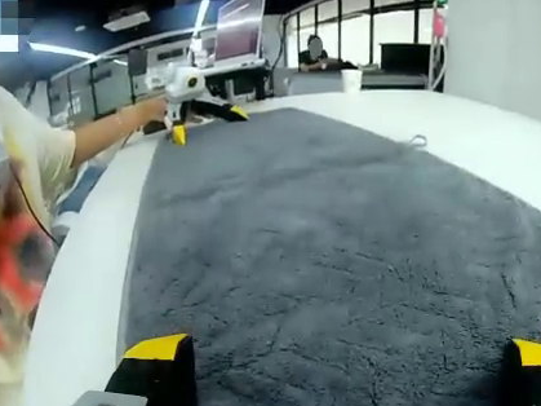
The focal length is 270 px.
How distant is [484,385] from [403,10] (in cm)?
458.2

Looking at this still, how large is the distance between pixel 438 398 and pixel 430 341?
2.9 centimetres

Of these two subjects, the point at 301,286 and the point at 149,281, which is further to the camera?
the point at 149,281

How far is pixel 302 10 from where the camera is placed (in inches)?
214.19

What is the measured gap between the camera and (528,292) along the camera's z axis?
3.76 inches

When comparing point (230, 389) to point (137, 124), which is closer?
point (230, 389)

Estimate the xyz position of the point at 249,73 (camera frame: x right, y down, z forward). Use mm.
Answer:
(-81, -391, 770)

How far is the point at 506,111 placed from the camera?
0.65 metres

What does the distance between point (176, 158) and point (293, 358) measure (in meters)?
0.35

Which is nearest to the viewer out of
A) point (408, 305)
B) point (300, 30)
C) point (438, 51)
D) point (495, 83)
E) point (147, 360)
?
point (147, 360)

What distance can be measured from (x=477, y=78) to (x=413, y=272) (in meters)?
2.88

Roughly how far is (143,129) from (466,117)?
82.8 cm

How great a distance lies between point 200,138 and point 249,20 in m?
0.46

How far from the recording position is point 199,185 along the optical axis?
0.943 feet

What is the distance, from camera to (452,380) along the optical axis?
0.246 feet

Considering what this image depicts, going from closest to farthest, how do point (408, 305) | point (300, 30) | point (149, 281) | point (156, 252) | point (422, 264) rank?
1. point (408, 305)
2. point (422, 264)
3. point (149, 281)
4. point (156, 252)
5. point (300, 30)

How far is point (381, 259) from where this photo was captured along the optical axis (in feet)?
0.49

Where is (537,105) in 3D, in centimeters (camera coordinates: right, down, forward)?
(224.4, -95.3, 142.2)

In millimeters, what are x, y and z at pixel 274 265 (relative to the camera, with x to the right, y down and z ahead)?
(2, 37, 161)

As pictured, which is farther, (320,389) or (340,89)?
(340,89)

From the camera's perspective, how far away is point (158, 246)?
0.20 metres

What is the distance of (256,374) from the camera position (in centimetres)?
10.1

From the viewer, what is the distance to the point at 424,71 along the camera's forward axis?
268.8 centimetres
